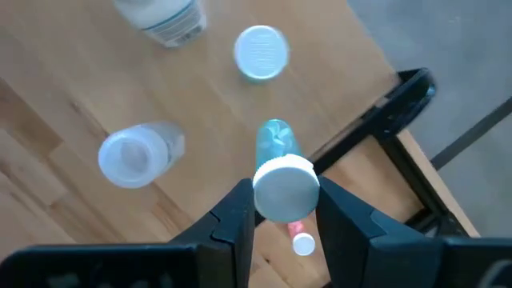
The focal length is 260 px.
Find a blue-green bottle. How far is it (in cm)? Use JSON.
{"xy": [274, 144], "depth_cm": 11.7}
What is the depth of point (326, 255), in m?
0.085
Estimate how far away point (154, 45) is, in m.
0.184
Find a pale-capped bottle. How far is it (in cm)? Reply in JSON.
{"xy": [262, 53], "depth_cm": 13.0}
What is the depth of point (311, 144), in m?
0.203
